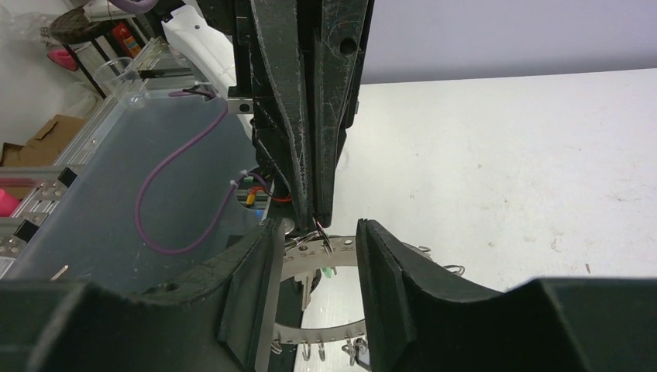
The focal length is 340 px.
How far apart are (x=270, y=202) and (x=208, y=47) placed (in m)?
0.24

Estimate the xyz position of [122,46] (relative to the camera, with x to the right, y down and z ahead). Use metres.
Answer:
(-1.284, -0.877, 2.092)

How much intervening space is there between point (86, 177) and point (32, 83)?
196.0cm

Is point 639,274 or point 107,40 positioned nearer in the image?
point 639,274

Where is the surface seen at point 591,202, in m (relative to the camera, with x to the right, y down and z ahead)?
(0.366, 0.024, 0.458)

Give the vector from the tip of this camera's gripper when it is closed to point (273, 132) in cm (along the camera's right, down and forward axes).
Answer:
(-2.5, -4.7, 3.2)

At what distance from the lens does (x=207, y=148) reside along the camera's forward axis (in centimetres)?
65.3

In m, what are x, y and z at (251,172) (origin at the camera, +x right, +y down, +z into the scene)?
(-0.129, -0.023, 0.583)

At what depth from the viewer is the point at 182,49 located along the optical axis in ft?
1.51

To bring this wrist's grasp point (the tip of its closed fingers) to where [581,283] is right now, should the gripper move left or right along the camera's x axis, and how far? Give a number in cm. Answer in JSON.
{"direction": "right", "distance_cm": 2.9}

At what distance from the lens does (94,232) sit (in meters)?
0.57

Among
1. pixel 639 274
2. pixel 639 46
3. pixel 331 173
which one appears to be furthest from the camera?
pixel 639 46

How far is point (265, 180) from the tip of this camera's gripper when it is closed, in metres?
0.43

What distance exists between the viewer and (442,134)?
1.900ft

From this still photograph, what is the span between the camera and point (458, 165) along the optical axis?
53.3cm

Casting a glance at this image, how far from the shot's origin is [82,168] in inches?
26.51

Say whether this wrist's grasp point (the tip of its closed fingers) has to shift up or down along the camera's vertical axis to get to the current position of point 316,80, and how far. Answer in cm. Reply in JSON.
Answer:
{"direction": "up", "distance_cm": 6.5}

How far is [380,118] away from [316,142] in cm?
50.2

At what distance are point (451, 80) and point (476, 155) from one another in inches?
7.87

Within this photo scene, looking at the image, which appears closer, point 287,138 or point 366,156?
point 287,138

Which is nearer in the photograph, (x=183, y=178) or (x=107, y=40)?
(x=183, y=178)

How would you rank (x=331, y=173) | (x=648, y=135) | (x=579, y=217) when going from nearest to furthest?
(x=331, y=173) → (x=579, y=217) → (x=648, y=135)

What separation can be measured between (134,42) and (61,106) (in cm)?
62.9

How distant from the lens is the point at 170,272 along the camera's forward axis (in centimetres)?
49.3

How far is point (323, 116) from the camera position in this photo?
14.8cm

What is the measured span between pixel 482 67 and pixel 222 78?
1.652 feet

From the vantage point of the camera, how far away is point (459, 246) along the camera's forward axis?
449mm
